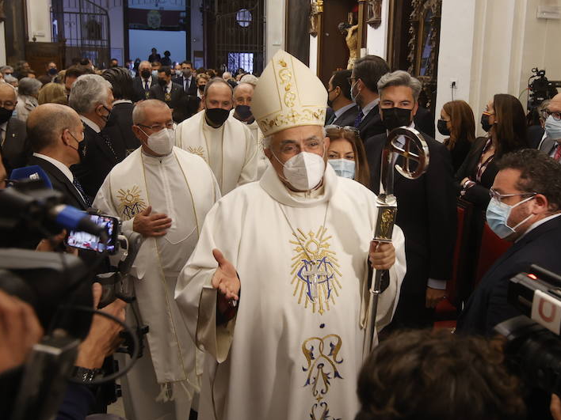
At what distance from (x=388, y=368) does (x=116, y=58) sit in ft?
75.0

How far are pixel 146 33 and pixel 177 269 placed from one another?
2135cm

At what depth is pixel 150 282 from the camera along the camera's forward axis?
3258mm

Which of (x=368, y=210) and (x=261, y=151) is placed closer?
(x=368, y=210)

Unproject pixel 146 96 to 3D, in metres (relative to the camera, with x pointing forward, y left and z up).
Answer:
(9.06, 2.04, 1.75)

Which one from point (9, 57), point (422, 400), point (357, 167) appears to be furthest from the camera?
point (9, 57)

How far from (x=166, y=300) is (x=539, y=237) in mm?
2041

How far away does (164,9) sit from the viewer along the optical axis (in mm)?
22886

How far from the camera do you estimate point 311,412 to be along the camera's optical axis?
7.17 ft

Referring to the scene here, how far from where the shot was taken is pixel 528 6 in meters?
5.26

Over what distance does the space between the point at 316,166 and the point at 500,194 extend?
0.72 meters

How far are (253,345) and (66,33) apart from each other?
21051mm

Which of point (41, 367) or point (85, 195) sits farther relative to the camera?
point (85, 195)

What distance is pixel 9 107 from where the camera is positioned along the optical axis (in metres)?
5.32

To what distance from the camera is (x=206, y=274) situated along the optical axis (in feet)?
7.00

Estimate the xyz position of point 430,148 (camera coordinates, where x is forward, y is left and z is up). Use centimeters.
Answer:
(320, -85, 35)

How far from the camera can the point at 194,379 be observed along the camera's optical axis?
3293mm

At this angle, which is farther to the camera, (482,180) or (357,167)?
(482,180)

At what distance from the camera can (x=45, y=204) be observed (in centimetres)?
75

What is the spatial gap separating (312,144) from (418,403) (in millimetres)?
1410

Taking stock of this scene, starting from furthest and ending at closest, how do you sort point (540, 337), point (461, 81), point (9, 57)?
1. point (9, 57)
2. point (461, 81)
3. point (540, 337)

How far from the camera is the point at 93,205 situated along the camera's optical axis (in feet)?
10.7

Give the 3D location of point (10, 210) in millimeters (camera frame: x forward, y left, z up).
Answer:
(737, 323, 1)
